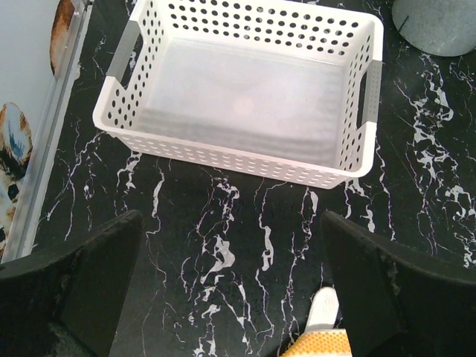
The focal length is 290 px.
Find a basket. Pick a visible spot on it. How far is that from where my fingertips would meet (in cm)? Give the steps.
Where the fingertips would meet: pixel (230, 217), depth ≈ 14.9 cm
Basket: pixel (242, 85), depth ≈ 40.9 cm
Forward = object depth − fingertip depth = 40.9 − 14.9 = 26.0 cm
Right of the fingertips ≈ 1.5 cm
Down from the fingertips ≈ -15.2 cm
Straight-line distance = √(forward² + right² + down²) = √(26.0² + 1.5² + (-15.2)²) = 30.2 cm
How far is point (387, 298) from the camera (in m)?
0.085
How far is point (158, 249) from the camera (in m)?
0.352
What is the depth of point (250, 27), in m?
0.392
